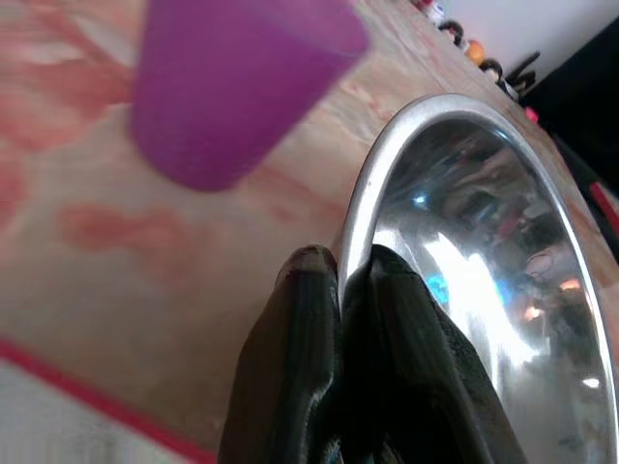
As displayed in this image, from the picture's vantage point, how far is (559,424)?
17.1 cm

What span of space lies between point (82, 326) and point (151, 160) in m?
0.07

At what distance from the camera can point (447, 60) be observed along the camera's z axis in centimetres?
64.8

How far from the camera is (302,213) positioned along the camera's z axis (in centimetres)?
19.4

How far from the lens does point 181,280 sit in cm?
13.8

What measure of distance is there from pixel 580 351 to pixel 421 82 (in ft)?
1.21

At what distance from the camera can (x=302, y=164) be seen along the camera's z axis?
0.22 m

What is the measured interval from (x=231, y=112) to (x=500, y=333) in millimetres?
161

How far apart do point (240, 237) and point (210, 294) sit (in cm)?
3.1

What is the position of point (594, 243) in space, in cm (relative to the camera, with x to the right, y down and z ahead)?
(37.4, 1.4, 52.0)

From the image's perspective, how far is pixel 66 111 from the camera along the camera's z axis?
0.15 m

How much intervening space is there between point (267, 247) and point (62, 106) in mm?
97

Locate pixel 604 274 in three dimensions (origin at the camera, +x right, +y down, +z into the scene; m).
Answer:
(0.344, 0.049, 0.460)

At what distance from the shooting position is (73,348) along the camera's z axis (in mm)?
107

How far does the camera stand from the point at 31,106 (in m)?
0.14

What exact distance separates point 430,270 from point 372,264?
3.95 inches

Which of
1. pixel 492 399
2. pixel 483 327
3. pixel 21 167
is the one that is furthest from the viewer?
pixel 483 327

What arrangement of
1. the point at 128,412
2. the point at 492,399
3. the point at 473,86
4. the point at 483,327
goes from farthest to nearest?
the point at 473,86 > the point at 483,327 > the point at 128,412 > the point at 492,399

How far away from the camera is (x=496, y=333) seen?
0.624ft

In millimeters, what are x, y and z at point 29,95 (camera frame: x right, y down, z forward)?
(-106, -51, 145)

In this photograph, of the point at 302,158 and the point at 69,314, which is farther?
the point at 302,158

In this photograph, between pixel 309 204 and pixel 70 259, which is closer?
pixel 70 259

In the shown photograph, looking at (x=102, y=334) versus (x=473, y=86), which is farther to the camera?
(x=473, y=86)
